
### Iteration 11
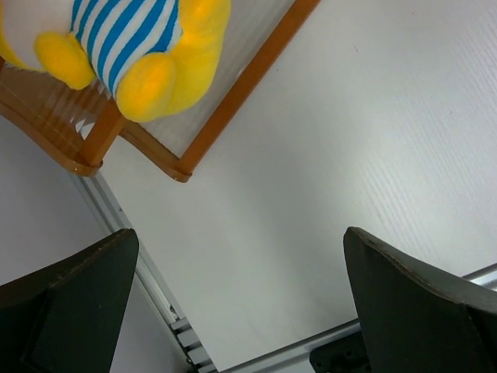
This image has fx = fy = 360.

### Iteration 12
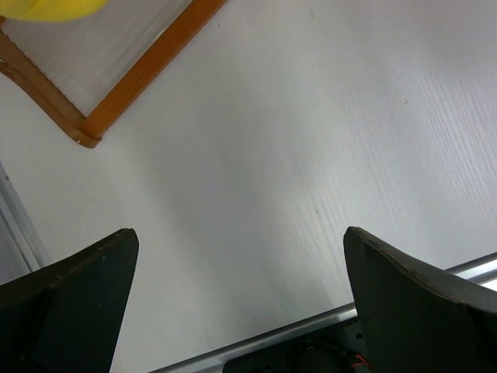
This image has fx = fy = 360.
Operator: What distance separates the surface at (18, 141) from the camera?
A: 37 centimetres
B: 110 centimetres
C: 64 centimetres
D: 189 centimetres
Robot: A
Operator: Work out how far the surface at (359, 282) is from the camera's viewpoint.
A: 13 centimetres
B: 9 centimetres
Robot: A
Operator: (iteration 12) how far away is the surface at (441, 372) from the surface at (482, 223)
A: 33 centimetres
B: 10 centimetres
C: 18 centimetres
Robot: A
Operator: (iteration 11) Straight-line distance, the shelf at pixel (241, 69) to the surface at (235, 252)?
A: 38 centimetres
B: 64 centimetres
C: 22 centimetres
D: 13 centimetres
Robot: C
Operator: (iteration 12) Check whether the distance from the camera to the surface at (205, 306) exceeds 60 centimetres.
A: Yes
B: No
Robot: B
